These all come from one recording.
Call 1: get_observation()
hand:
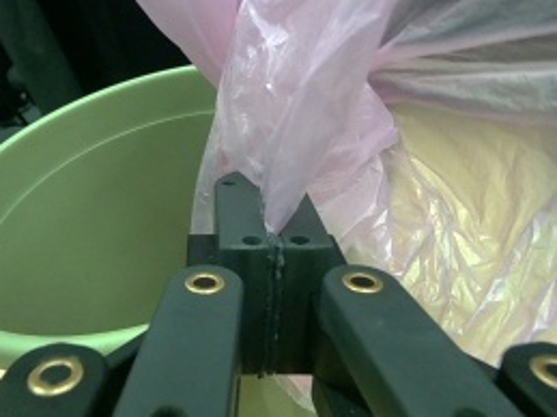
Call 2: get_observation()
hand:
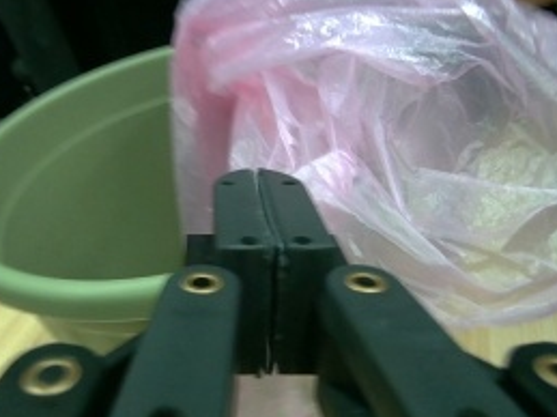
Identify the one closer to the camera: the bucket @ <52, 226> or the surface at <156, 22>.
The bucket @ <52, 226>, I think.

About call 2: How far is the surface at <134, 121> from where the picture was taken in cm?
Roughly 29.9 cm.

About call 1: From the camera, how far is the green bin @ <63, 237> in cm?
About 28.5 cm.

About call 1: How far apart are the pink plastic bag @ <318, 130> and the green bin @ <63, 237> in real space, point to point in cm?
Approximately 22.8 cm.

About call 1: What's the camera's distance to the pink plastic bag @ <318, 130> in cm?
It's about 11.5 cm away.

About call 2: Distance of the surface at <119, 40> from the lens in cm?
About 137.5 cm from the camera.

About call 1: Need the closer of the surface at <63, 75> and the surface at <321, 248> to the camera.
The closer one is the surface at <321, 248>.

